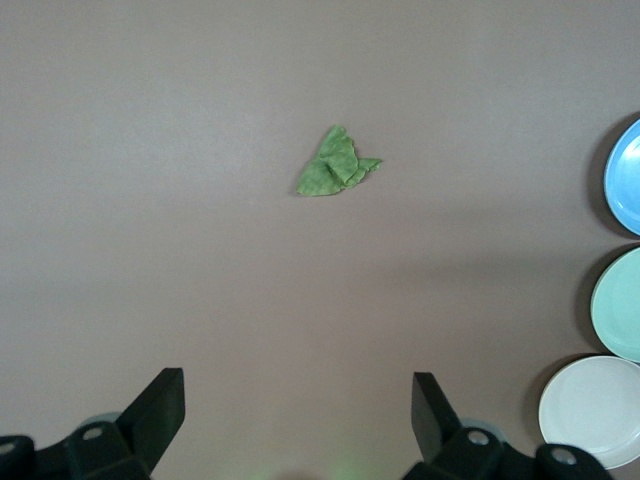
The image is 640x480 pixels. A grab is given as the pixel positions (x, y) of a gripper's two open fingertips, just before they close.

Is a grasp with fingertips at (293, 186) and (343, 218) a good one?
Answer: No

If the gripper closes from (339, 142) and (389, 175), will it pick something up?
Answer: No

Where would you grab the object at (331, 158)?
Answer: [[312, 153], [356, 191]]

